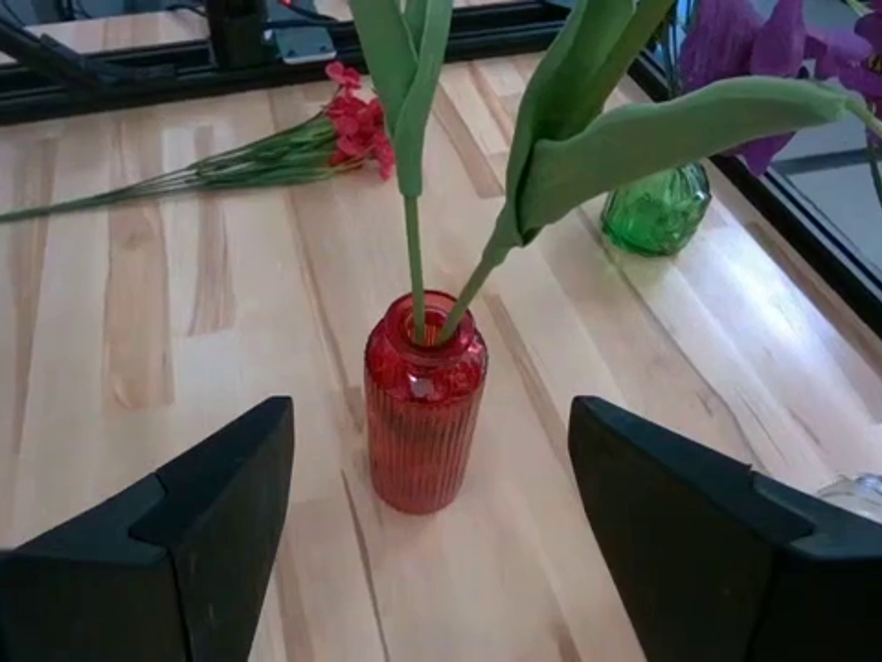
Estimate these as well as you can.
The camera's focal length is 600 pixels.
What's the as-the-crow-flies distance from the red vase at (423, 376) to the tulip leaf at (644, 138)?
Straight line: 14.6 centimeters.
Okay, the red vase at (423, 376) versus the tulip leaf at (644, 138): which one's closer to the camera?
The closer one is the tulip leaf.
Give me the width of the red vase at (423, 376), please.
About 4.8 centimeters.
